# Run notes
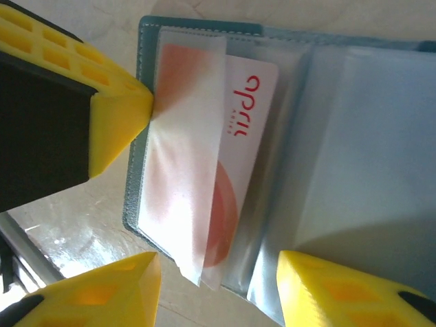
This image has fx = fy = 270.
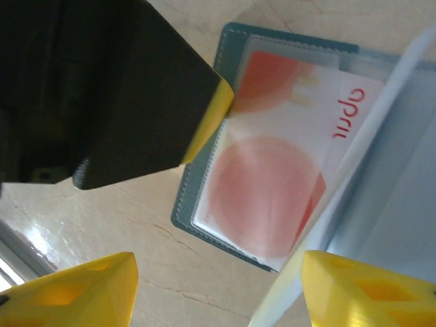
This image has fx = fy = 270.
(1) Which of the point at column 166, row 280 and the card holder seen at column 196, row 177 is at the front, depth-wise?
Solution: card holder seen at column 196, row 177
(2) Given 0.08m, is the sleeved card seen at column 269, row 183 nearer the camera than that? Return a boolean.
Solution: False
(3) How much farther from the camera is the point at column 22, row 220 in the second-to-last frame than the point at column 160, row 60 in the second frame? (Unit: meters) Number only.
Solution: 0.176
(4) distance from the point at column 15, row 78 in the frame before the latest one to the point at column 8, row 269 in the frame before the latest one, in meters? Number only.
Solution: 0.327
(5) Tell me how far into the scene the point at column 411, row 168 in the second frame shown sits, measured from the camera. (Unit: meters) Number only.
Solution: 0.103
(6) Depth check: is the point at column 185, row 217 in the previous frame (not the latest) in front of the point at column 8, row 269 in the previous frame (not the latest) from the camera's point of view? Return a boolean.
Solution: True
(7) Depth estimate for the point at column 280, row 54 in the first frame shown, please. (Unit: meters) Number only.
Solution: 0.087
